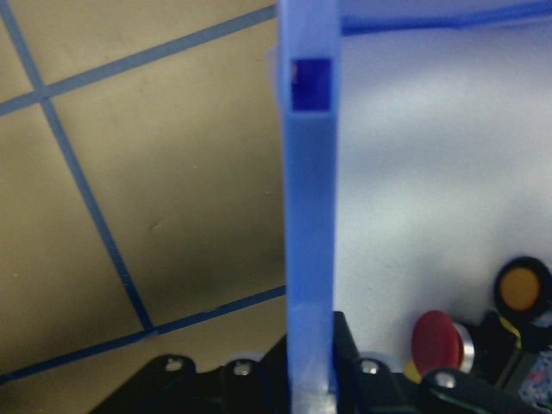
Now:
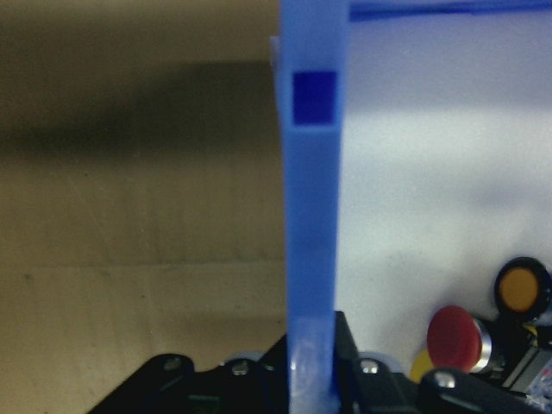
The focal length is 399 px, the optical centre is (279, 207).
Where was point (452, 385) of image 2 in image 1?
on the gripper
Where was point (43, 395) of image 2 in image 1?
out of view
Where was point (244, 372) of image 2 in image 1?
on the gripper
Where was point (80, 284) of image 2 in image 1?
out of view
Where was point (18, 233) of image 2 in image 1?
out of view
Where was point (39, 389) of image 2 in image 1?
out of view
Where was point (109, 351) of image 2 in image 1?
out of view
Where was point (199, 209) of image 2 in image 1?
hidden
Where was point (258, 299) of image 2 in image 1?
out of view
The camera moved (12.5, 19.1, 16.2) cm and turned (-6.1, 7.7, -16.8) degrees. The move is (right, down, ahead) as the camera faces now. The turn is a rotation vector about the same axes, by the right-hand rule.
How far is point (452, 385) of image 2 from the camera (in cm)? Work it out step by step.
Same point in image 1: it moves with the camera, so can't triangulate
Depth ≈ 10.2 cm
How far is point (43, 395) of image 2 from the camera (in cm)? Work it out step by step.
Same point in image 1: out of view, so can't triangulate
Depth ≈ 34.6 cm
